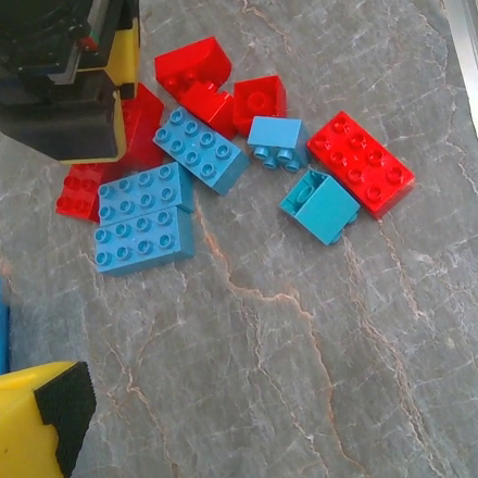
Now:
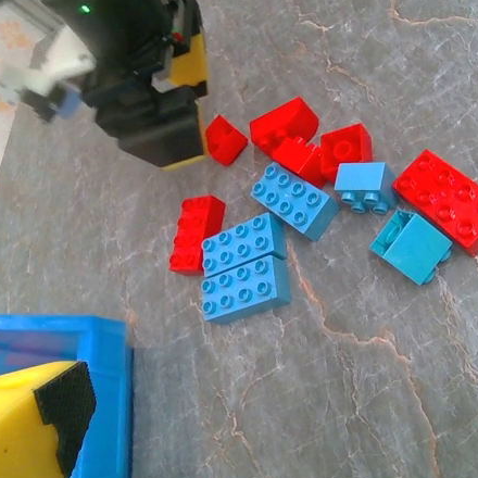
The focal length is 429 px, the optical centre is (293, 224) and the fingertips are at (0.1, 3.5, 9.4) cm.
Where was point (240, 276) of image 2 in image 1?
[140, 227]
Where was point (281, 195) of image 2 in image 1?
[188, 144]
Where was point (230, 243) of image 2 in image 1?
[132, 192]
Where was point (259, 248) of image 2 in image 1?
[165, 200]
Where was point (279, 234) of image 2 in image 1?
[188, 186]
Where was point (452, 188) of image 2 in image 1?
[364, 153]
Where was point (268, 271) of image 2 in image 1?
[172, 223]
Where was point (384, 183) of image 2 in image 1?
[298, 141]
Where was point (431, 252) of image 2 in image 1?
[340, 214]
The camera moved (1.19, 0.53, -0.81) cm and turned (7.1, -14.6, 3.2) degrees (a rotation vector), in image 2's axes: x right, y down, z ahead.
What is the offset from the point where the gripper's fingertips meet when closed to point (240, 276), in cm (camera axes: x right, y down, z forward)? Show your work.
Match in image 1: (140, 227)
Lens distortion: small
Without the rotation = (140, 227) rotated by (-7.1, 14.6, -3.2) degrees = (256, 284)
Shift in x = 256 - 240 = 16 px
Pixels from centre = 256 - 293 = -37 px
Depth = (focal length * move right - pixels from centre * move ahead) / shift = (429 * 1.19 - (-37) * (-0.81)) / 16 = (510.51 - 29.97) / 16 = 480.54 / 16 = 30.0 cm
Right of the camera = (x - centre x) * depth / focal length = (240 - 293) * 30.0 / 429 = -3.7 cm
Down from the camera = (y - centre y) * depth / focal length = (276 - 224) * 30.0 / 429 = 3.6 cm
Offset = (right, down, depth) - fingertips = (-3.7, 3.6, 30.0) - (0.1, 3.5, 9.4) = (-3.8, 0.1, 20.6) cm
Between the fingers? no
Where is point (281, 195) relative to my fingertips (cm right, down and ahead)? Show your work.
Match in image 1: (188, 144)
Lens distortion: small
Without the rotation = (188, 144) rotated by (-7.1, 14.6, -3.2) degrees = (297, 203)
Shift in x = 297 - 281 = 16 px
Pixels from centre = 297 - 293 = 4 px
Depth = (focal length * move right - pixels from centre * move ahead) / shift = (429 * 1.19 - 4 * (-0.81)) / 16 = (510.51 - (-3.24)) / 16 = 513.75 / 16 = 32.1 cm
Right of the camera = (x - centre x) * depth / focal length = (281 - 293) * 32.1 / 429 = -0.9 cm
Down from the camera = (y - centre y) * depth / focal length = (195 - 224) * 32.1 / 429 = -2.2 cm
Offset = (right, down, depth) - fingertips = (-0.9, -2.2, 32.1) - (0.1, 3.5, 9.4) = (-1.0, -5.7, 22.7) cm
Between the fingers? no
